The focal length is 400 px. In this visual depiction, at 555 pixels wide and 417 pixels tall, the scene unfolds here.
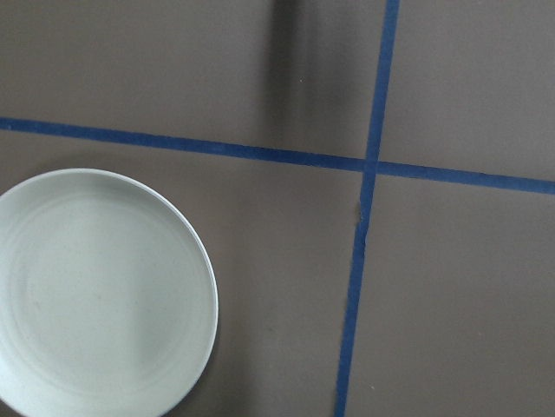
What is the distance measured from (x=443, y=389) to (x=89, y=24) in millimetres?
408

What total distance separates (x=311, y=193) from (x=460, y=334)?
168mm

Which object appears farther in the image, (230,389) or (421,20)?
(230,389)

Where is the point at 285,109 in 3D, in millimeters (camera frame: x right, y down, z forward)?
(6, -77, 315)

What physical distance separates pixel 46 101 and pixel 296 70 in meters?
0.200

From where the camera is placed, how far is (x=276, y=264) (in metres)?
0.326

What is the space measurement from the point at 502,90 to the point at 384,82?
0.091m

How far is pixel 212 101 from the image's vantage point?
316 mm

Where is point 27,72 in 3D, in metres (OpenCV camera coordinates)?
(-0.200, -0.107, 0.318)

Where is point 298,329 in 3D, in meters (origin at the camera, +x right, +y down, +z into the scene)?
(0.017, 0.100, 0.329)

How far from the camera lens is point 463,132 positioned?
31.3 cm

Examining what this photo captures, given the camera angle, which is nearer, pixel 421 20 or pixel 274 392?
pixel 421 20

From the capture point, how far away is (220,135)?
318 millimetres

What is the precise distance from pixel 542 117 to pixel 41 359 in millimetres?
446

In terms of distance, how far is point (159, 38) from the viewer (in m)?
0.313

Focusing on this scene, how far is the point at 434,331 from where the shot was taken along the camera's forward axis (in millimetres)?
326

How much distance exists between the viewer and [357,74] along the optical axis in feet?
1.022

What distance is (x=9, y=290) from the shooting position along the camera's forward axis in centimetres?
32.4

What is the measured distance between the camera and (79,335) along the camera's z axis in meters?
0.330

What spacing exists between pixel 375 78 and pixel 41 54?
0.264 m
